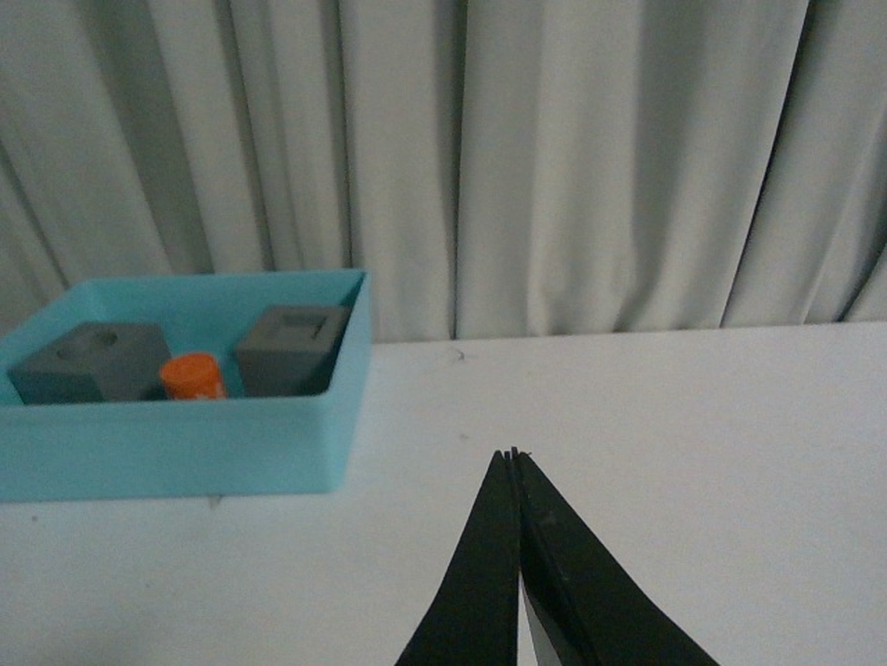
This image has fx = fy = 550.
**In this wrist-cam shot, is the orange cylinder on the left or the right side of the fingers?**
The orange cylinder? left.

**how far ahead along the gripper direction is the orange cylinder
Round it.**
Something like 12 inches.

